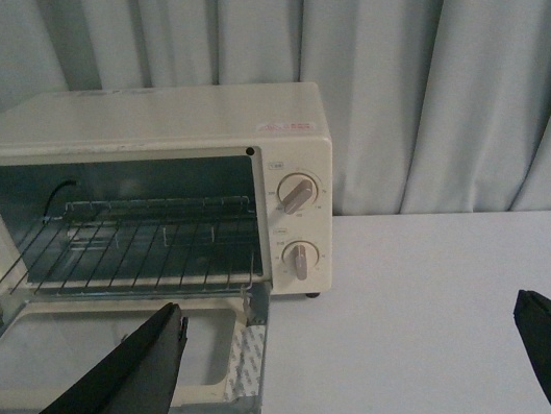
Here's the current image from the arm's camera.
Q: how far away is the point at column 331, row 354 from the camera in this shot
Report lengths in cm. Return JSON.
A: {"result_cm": 40.5}
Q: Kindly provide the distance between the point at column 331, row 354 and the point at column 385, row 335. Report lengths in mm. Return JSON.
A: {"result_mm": 62}
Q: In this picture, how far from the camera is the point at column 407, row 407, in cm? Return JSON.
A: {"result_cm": 35.1}
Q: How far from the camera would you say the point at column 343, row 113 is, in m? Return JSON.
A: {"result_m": 0.535}
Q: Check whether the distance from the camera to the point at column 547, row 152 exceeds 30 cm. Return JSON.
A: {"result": true}
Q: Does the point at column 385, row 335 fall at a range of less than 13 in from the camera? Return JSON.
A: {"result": false}
